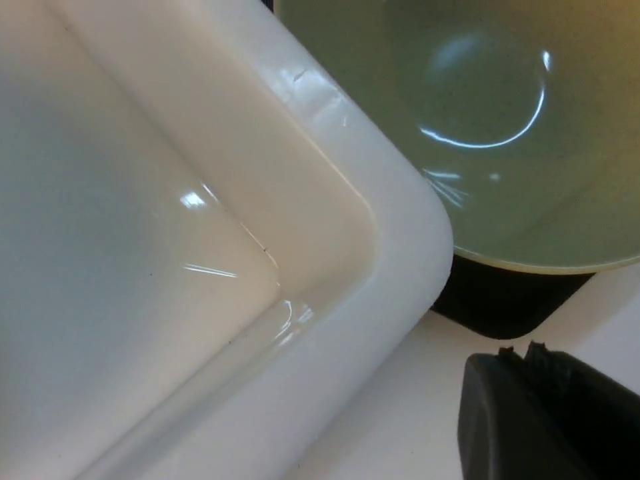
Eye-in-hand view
> From where this photo was taken, how far away is point (504, 280)? Measure in cm. Digits only.
31.6
> What's the z-distance of point (39, 145) from the camera? Measure in cm. Digits only.
31.3
> How far off is point (108, 355) from point (102, 110)? Measure in cm. Digits only.
13.0
> Say the depth of point (102, 110). Measure in cm. Digits only.
32.0
> What is the Euclidean distance between point (39, 145) and point (221, 347)? Measure in cm. Digits only.
14.4
> Could you estimate how far point (53, 68) is from the camera? Measure in cm. Digits only.
32.2
> What's the depth to point (108, 355)? Measure in cm. Digits only.
29.7
> Depth of point (565, 176) from the viewer? Measure in cm. Digits only.
30.6
